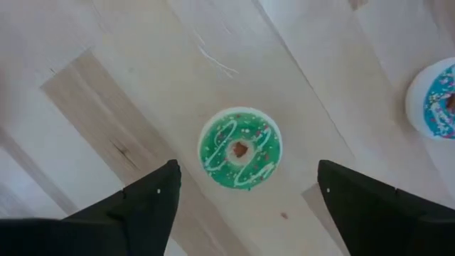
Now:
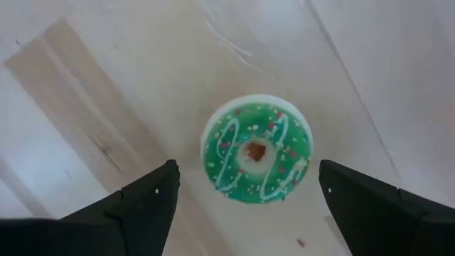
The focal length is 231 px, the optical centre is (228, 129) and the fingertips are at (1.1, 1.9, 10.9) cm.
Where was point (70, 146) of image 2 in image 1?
[93, 149]
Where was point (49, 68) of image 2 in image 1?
[76, 88]
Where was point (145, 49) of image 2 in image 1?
[153, 70]
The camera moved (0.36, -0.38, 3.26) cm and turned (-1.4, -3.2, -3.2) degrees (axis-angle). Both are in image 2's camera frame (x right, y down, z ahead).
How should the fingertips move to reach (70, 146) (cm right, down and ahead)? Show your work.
In image 1: (93, 149)
Lens distortion: small
Corrected for the turn = (93, 149) rotated by (1.4, 3.2, 3.2) degrees = (109, 136)
Disparity in x = 109 - 70 = 39 px
Pixels from centre = 109 - 228 = -119 px
Depth = (focal length * move right - pixels from centre * move ahead) / disparity = (231 * 0.36 - (-119) * 3.26) / 39 = (83.16 - (-387.94)) / 39 = 471.1 / 39 = 12.1 cm
Right of the camera = (x - centre x) * depth / focal length = (70 - 228) * 12.1 / 231 = -8.3 cm
Down from the camera = (y - centre y) * depth / focal length = (146 - 129) * 12.1 / 231 = 0.9 cm
From the fingertips = (right, down, depth) - fingertips = (-8.3, 0.9, 12.1) - (1.1, 1.9, 10.9) = (-9.4, -1.0, 1.2) cm
Is that point where the fingertips would close? no
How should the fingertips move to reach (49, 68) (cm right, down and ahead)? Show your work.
In image 1: (76, 88)
Lens distortion: small
Corrected for the turn = (76, 88) rotated by (1.4, 3.2, 3.2) degrees = (96, 76)
Disparity in x = 96 - 49 = 47 px
Pixels from centre = 96 - 228 = -132 px
Depth = (focal length * move right - pixels from centre * move ahead) / disparity = (231 * 0.36 - (-132) * 3.26) / 47 = (83.16 - (-430.32)) / 47 = 513.48 / 47 = 10.9 cm
Right of the camera = (x - centre x) * depth / focal length = (49 - 228) * 10.9 / 231 = -8.4 cm
Down from the camera = (y - centre y) * depth / focal length = (68 - 129) * 10.9 / 231 = -2.9 cm
From the fingertips = (right, down, depth) - fingertips = (-8.4, -2.9, 10.9) - (1.1, 1.9, 10.9) = (-9.5, -4.8, 0.0) cm
Is that point where the fingertips would close? no
